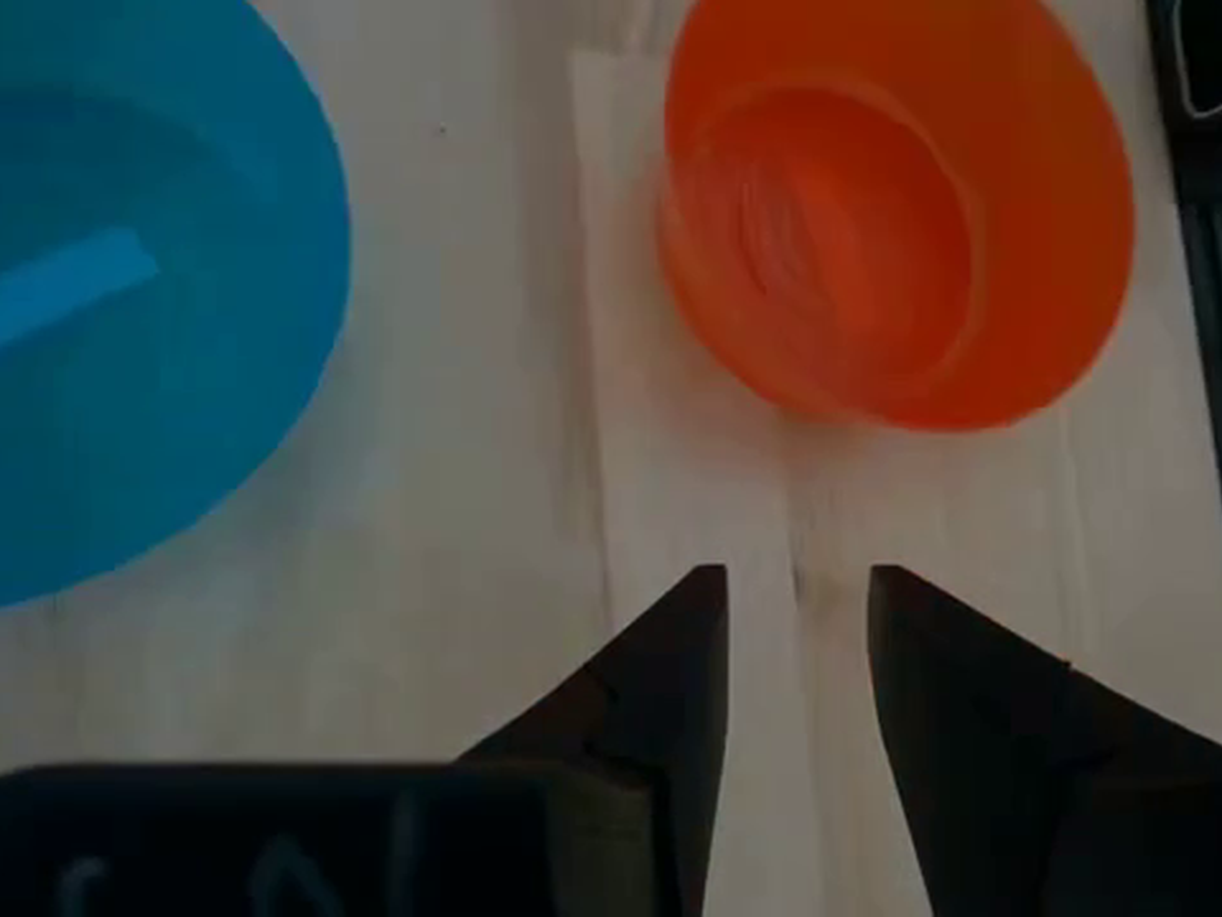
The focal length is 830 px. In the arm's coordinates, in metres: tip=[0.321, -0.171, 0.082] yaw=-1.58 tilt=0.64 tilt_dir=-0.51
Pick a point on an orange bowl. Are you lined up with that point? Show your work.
Orange bowl: at (892, 207)
Where the gripper would land if it went straight down: (646, 623)
Error right in the picture ≈ 0.064 m
Error up in the picture ≈ 0.113 m
Picture right, in the arm's axes = (cos(yaw), sin(yaw)) = (cos(-1.58), sin(-1.58)) = (-0.009, -1.000)
Picture up, in the arm's axes = (-sin(yaw), cos(yaw)) = (1.000, -0.009)
Move = error right × picture right + error up × picture up = 0.064 × (-0.009, -1.000) + 0.113 × (1.000, -0.009) = (0.112, -0.065) m
Target = tip + move = (0.321, -0.171) + (0.112, -0.065) = (0.433, -0.236) m
Length of the move = √(0.112² + (-0.065)²) = 0.129 m
Lined up (within 0.02 m)? 0.129 ≥ 0.02, so no
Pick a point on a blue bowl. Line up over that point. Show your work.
Blue bowl: at (87, 304)
Where the gripper would land if it went straight down: (646, 623)
Error right in the picture ≈ -0.115 m
Error up in the picture ≈ 0.060 m
Picture right, in the arm's axes = (cos(yaw), sin(yaw)) = (cos(-1.58), sin(-1.58)) = (-0.009, -1.000)
Picture up, in the arm's axes = (-sin(yaw), cos(yaw)) = (1.000, -0.009)
Move = error right × picture right + error up × picture up = -0.115 × (-0.009, -1.000) + 0.060 × (1.000, -0.009) = (0.061, 0.114) m
Target = tip + move = (0.321, -0.171) + (0.061, 0.114) = (0.382, -0.057) m
Length of the move = √(0.061² + 0.114²) = 0.129 m
Lined up before the move (within 0.02 m)? 0.129 ≥ 0.02, so no
